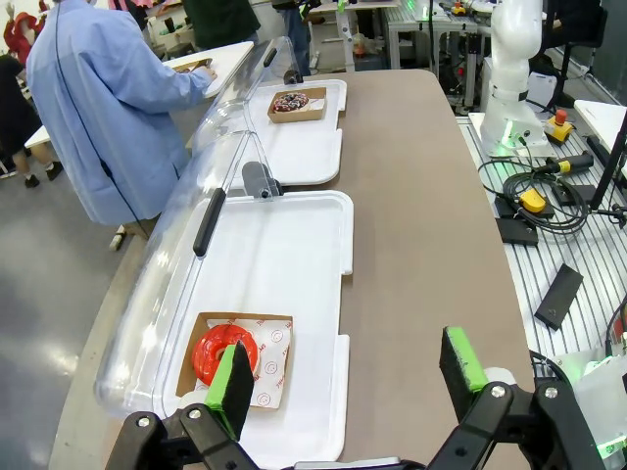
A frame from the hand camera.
[request] Seen from the camera, which is farther off, the paper liner near <267, 360> or pixel <268, 145>?
[reply] pixel <268, 145>
[request] Seen from the camera, which is farther off, pixel <239, 413> or pixel <292, 213>?
[reply] pixel <292, 213>
[request] Seen from the camera, which is farther off, pixel <320, 194> or pixel <72, 305>?
[reply] pixel <72, 305>
[request] How far is the paper liner near <267, 360> located from pixel <268, 145>? (in cm)
[reply] 52.6
